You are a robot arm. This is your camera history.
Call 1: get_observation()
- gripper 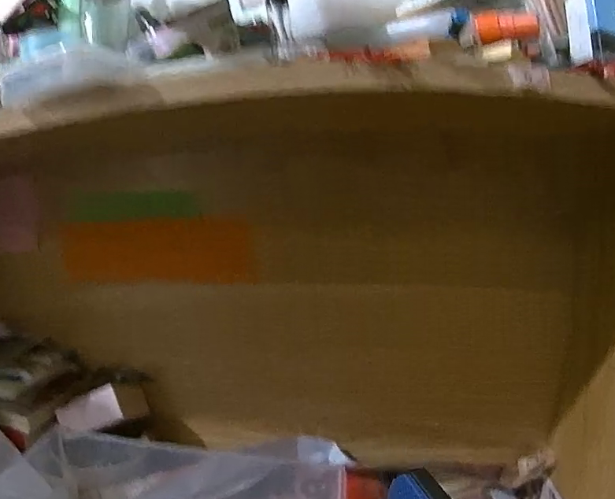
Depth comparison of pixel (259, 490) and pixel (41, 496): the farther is pixel (259, 490).
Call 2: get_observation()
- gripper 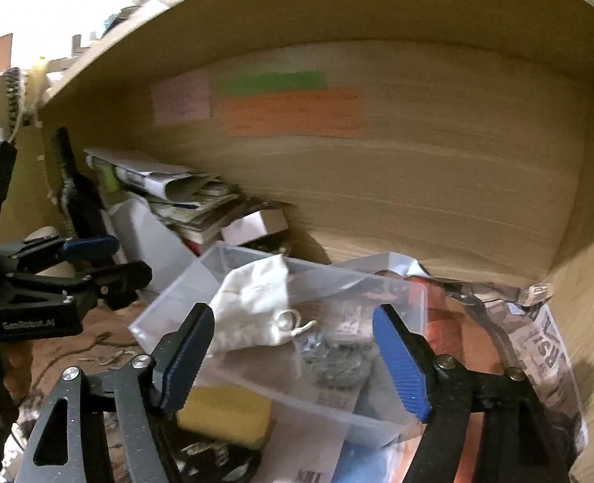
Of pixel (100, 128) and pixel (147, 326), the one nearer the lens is pixel (147, 326).
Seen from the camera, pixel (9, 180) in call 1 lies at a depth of 18 inches.
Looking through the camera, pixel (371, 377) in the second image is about 9 inches away.
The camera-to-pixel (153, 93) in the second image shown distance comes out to 15 inches.
